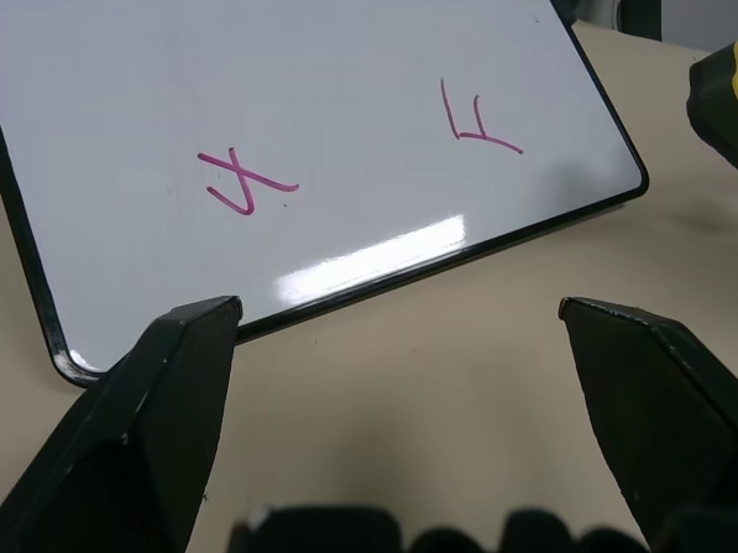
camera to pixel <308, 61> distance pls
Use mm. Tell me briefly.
Its depth is about 209mm.
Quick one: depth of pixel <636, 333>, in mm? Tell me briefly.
78mm.
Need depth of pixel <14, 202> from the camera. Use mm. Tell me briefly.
It's 156mm away.
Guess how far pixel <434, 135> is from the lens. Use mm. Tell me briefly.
221mm or so.
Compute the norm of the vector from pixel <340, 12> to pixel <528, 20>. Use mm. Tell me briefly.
The distance is about 110mm.
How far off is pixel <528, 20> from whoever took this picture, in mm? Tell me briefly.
265mm, roughly.
